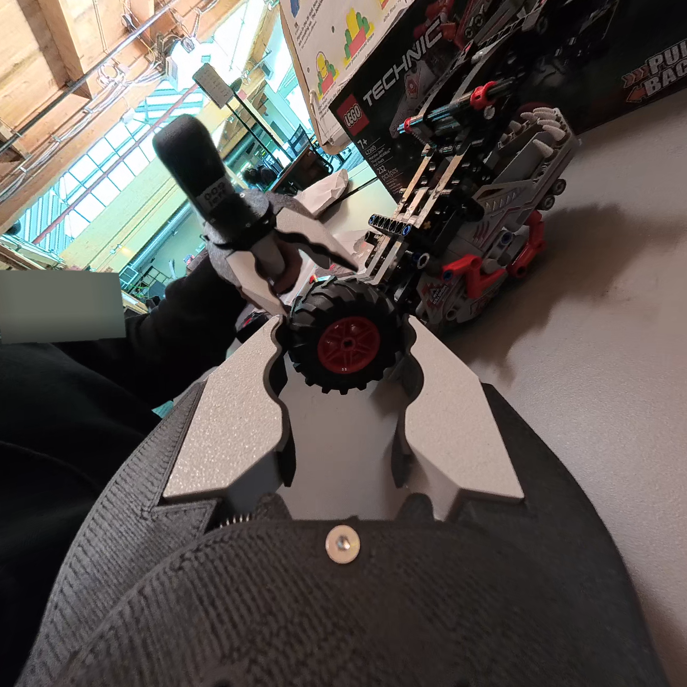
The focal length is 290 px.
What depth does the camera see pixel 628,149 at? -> 17.7 centimetres.
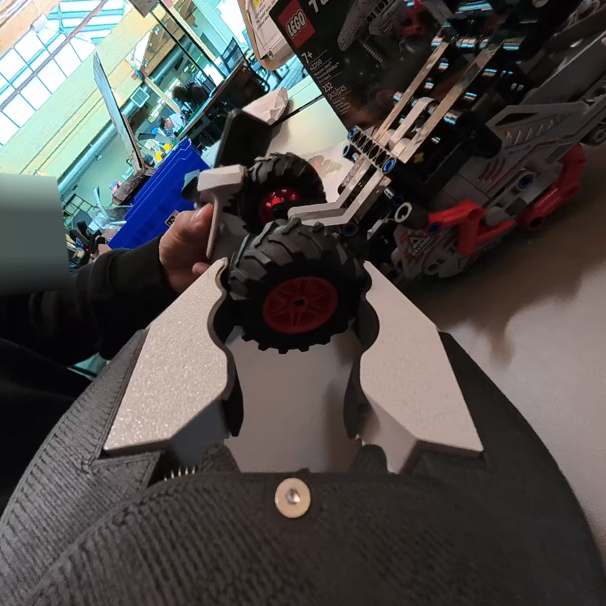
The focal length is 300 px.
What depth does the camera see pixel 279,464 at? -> 17.2 centimetres.
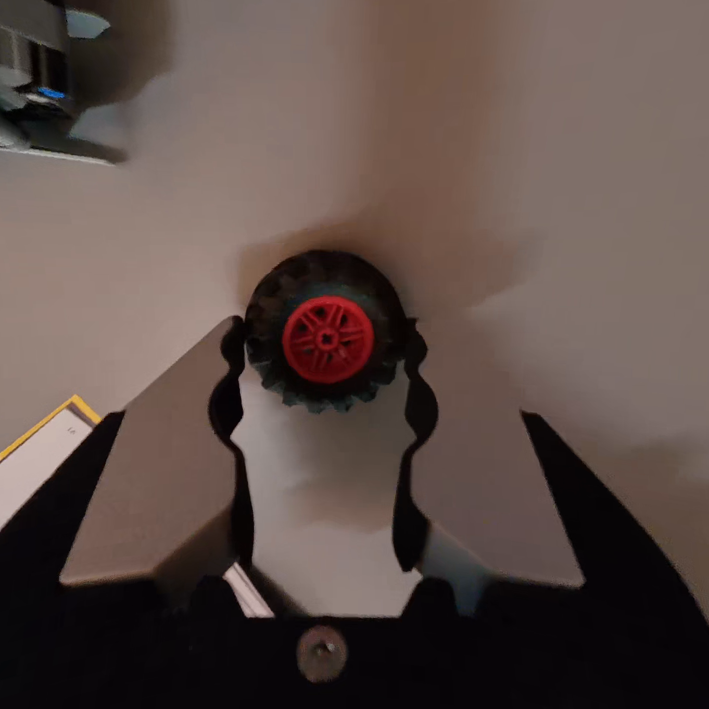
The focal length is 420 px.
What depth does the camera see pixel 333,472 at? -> 18.6 centimetres.
